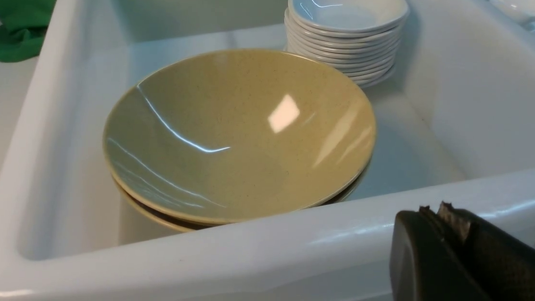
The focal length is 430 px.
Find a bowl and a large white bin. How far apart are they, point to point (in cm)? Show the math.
Bowl: at (240, 134), depth ≈ 44.5 cm
Large white bin: at (473, 104), depth ≈ 40.7 cm
Offset in the image plane ≈ 22.2 cm
Depth offset = 44.5 - 40.7 = 3.8 cm
Straight-line distance = sqrt(offset in the image plane^2 + depth offset^2) = sqrt(22.2^2 + 3.8^2) = 22.5 cm
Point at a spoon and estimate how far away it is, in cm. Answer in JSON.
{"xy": [528, 10], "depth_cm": 53.5}
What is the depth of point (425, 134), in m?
0.47
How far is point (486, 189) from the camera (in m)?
0.24
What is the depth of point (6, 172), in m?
0.28
